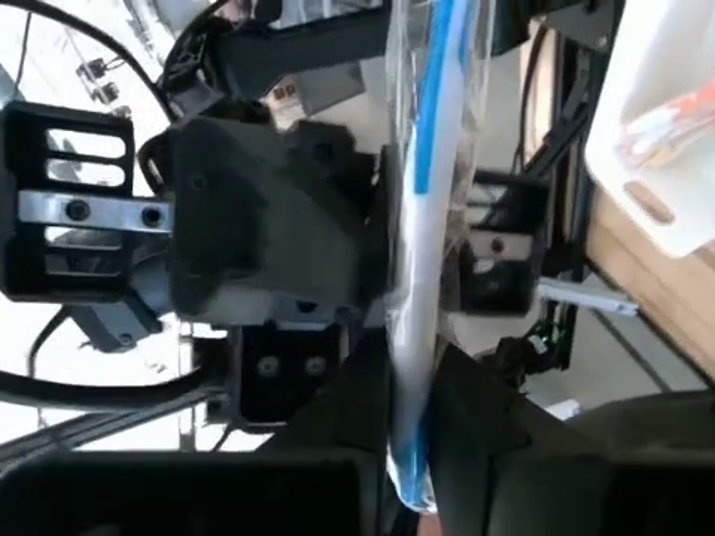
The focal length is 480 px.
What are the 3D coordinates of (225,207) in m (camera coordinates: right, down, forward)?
(-0.037, -0.017, 0.137)

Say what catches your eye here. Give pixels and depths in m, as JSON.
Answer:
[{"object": "wrapped blue toothbrush", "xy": [422, 195], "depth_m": 0.079}]

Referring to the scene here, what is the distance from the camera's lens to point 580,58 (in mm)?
513

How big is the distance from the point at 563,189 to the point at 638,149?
8.73 inches

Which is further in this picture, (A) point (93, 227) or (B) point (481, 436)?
(A) point (93, 227)

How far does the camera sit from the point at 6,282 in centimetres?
13.8

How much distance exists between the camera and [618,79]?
38.9 centimetres

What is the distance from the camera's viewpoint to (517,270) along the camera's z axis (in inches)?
7.45

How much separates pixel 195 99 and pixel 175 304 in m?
0.302

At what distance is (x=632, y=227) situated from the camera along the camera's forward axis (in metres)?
0.561

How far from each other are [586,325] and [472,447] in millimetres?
781

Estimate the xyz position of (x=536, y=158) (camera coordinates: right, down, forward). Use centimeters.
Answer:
(21.2, -12.9, 57.0)

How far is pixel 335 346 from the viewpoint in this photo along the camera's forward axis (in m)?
0.184

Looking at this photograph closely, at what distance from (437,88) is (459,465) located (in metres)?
0.058

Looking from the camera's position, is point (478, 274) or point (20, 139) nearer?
point (20, 139)

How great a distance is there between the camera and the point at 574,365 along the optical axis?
33.51 inches

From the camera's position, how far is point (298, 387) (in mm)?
185

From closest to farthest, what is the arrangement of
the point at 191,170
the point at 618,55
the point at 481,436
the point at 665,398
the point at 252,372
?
the point at 481,436
the point at 191,170
the point at 252,372
the point at 618,55
the point at 665,398
